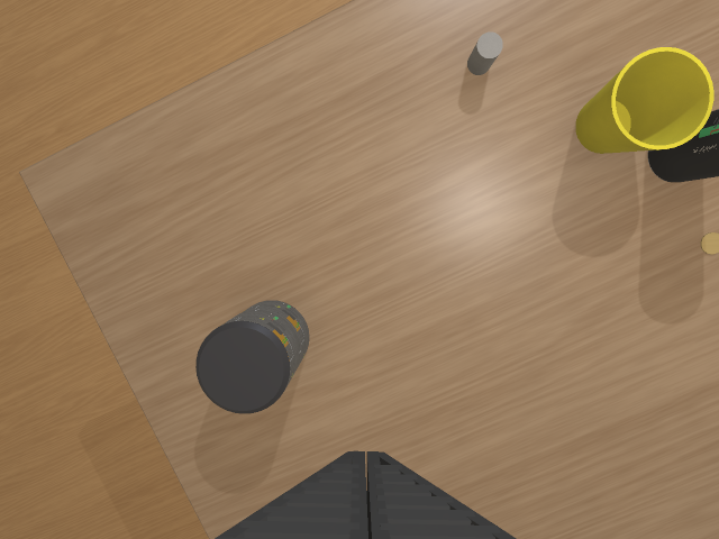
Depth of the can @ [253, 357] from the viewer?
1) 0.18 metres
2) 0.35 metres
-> 2) 0.35 metres
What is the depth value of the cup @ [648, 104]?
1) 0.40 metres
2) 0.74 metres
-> 1) 0.40 metres
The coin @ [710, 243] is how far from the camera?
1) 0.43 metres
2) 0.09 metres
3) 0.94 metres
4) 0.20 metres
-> 1) 0.43 metres
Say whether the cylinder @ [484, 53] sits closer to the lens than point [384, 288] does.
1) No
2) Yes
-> 2) Yes
